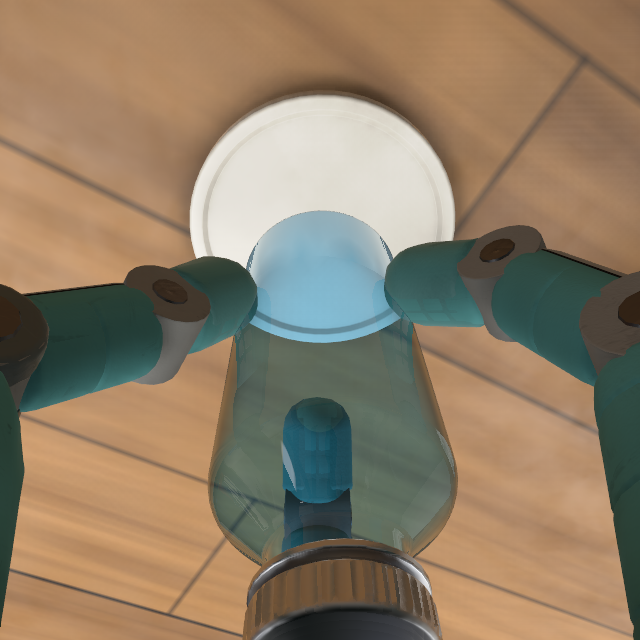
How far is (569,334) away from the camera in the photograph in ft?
0.336

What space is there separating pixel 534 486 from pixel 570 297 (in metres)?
0.244

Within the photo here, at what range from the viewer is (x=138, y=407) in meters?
0.281

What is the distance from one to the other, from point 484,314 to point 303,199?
10.6 cm

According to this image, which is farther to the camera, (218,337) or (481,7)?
(481,7)

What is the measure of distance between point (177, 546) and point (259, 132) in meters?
0.252

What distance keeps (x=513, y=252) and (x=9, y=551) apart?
10.7 cm

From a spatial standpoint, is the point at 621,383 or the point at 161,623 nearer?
the point at 621,383

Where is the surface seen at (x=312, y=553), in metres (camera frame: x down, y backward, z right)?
(0.037, -0.090, -0.001)

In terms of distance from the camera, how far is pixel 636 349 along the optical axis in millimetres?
87

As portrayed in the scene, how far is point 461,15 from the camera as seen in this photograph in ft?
0.628

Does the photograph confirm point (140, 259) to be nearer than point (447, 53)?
No

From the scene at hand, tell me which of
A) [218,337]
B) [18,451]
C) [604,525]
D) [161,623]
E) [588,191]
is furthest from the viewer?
[161,623]

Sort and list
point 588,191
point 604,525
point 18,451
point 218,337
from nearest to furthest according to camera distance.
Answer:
point 18,451 < point 218,337 < point 588,191 < point 604,525

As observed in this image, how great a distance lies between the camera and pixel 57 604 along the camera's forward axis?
36.8 centimetres

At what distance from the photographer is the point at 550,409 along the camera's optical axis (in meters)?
0.286

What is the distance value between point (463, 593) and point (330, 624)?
32.9cm

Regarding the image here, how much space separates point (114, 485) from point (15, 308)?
0.792 feet

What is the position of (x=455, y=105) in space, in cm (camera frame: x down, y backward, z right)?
(-7.8, -20.7, 4.9)

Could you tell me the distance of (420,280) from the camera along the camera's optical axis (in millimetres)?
141

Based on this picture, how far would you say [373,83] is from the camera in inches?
7.96

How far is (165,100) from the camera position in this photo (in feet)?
0.670

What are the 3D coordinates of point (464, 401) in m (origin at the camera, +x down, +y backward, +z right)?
(0.041, -0.282, 0.072)
